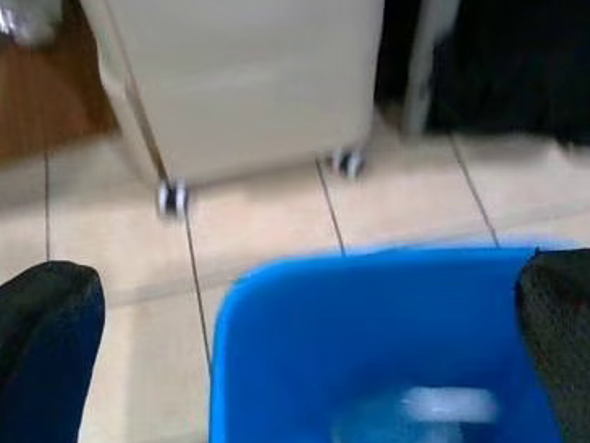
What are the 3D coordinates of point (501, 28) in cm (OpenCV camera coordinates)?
(25.5, -23.8, 82.2)

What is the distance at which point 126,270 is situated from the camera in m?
0.830

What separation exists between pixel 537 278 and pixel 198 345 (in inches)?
27.99

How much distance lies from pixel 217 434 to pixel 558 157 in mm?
682

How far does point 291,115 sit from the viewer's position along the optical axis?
2.547ft

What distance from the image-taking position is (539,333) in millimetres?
95

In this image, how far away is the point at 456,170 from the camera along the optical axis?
0.878 m

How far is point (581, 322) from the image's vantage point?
8.2 centimetres

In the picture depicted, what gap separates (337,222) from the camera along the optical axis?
0.850 m

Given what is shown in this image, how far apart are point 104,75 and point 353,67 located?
27.4cm

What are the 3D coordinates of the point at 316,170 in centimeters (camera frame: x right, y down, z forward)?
(2.8, -6.8, 88.5)

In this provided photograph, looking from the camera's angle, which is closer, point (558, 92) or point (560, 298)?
point (560, 298)

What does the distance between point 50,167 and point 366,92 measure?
1.497 ft

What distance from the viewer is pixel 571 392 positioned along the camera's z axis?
85 mm

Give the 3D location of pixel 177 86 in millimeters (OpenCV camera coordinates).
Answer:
(-128, -146, 709)

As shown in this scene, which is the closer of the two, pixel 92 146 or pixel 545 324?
pixel 545 324

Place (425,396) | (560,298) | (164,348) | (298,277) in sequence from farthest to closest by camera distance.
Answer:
(164,348) > (425,396) > (298,277) > (560,298)

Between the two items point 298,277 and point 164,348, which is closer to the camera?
point 298,277

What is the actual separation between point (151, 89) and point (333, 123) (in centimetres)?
22.5

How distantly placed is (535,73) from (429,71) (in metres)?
0.140

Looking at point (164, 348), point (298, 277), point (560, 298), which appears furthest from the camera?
point (164, 348)

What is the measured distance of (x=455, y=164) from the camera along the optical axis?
2.895 feet

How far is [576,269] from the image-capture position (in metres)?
0.086
